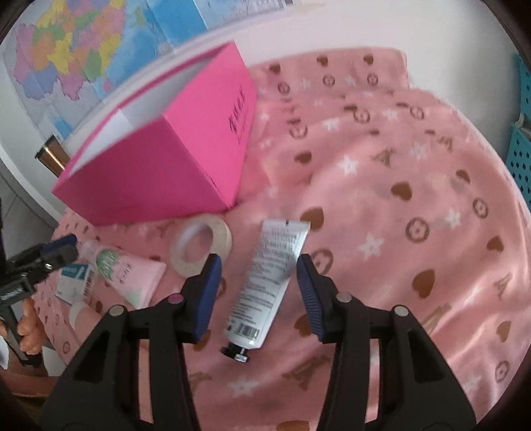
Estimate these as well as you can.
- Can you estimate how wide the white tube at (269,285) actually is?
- 2.5 cm
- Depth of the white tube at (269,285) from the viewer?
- 11.6 cm
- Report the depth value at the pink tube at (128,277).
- 15.6 cm
